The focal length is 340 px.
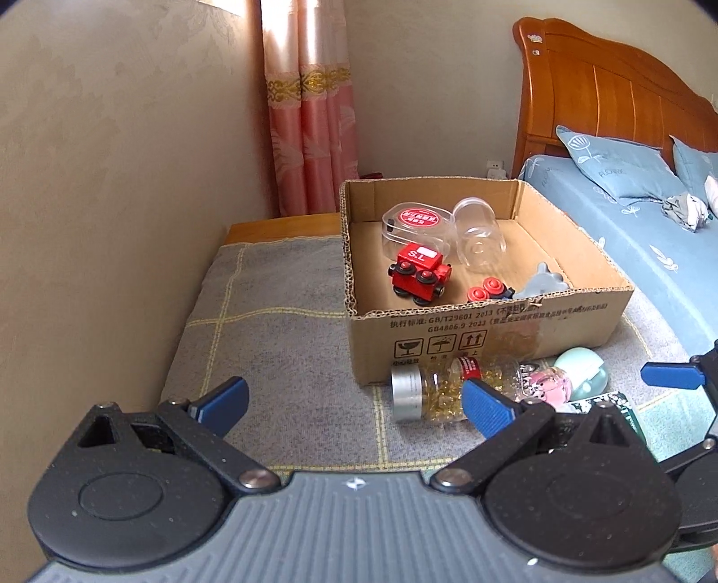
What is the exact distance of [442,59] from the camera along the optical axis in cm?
104.1

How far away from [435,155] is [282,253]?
1167mm

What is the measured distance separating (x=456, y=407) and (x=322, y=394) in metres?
0.102

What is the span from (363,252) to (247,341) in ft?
0.527

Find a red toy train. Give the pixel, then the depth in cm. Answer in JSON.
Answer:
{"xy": [420, 271], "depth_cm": 29.0}

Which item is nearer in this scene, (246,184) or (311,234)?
(311,234)

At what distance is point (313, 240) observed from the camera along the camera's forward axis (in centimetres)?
41.8

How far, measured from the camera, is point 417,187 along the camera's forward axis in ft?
1.326

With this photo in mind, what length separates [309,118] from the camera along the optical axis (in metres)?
0.613

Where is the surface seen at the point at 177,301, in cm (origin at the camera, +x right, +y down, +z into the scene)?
(-18.6, 0.1, 31.8)

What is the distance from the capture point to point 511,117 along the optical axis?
3.884 feet

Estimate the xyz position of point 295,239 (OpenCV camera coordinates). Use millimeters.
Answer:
(-76, -79, 422)

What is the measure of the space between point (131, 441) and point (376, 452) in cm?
18.2

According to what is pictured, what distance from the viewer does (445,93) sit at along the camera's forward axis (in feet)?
3.724

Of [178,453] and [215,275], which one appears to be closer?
[178,453]

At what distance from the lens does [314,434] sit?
0.227m

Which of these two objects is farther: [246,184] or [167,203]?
[246,184]

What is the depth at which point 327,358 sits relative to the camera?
27.8cm

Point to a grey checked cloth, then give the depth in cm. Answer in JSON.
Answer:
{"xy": [278, 323], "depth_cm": 30.9}

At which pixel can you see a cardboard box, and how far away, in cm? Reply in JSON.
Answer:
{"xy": [489, 337], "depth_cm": 23.1}
